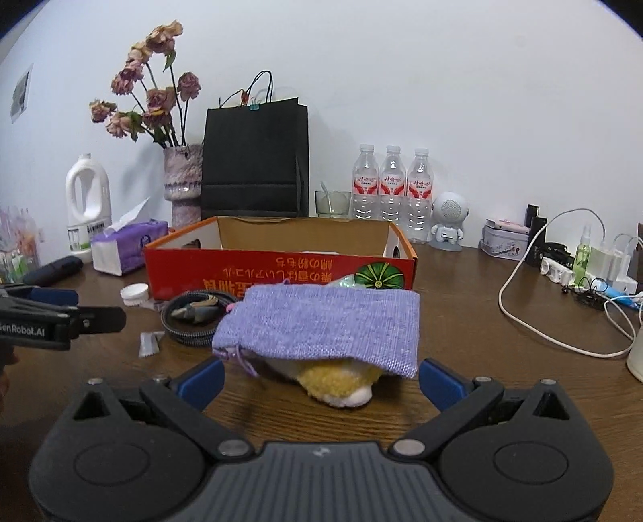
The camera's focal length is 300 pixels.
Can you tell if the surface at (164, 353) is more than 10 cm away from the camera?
Yes

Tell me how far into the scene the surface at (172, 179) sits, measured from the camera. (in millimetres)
678 mm

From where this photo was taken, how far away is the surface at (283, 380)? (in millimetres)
229 mm

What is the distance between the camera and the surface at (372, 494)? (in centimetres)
4 cm

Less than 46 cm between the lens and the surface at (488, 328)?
Yes

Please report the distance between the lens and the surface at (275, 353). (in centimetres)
18 cm

